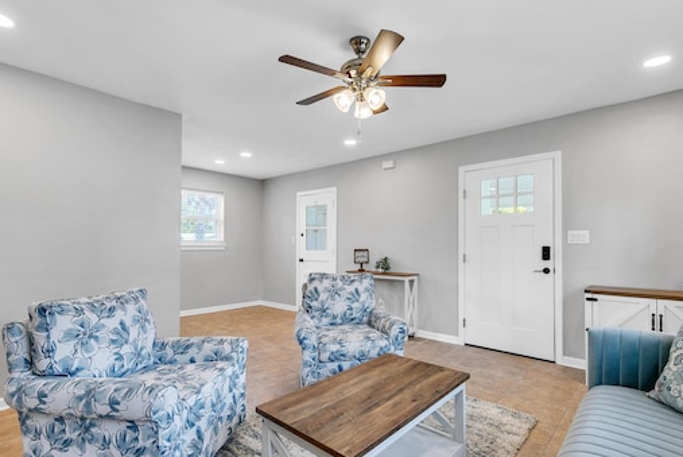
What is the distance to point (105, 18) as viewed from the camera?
2.07 metres

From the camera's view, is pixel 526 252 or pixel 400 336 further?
pixel 526 252

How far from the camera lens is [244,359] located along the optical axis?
2.17 m

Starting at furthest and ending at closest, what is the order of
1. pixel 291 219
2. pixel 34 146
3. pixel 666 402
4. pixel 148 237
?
pixel 291 219 → pixel 148 237 → pixel 34 146 → pixel 666 402

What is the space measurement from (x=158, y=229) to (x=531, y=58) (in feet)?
11.2

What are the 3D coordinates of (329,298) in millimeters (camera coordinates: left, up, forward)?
(113, -648, 3178)

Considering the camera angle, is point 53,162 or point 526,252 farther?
point 526,252

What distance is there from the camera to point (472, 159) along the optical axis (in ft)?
13.5

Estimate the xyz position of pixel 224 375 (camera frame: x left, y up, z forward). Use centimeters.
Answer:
(65, -82, 191)

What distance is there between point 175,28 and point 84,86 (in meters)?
1.38

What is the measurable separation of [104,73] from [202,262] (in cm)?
371

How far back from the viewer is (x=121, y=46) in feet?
7.71

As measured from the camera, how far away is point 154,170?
3347 millimetres

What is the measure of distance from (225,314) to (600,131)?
5.60 metres

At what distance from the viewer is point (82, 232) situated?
2.91 meters

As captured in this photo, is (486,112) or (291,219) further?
(291,219)

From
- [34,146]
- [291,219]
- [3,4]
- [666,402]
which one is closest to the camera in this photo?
[666,402]

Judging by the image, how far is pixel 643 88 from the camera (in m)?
2.92

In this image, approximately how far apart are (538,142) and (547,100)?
0.59m

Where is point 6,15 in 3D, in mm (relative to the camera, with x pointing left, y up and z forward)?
(1952, 1234, 2060)

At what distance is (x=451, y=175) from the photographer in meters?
4.26

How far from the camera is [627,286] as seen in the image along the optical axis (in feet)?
10.3

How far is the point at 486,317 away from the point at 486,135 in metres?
2.07
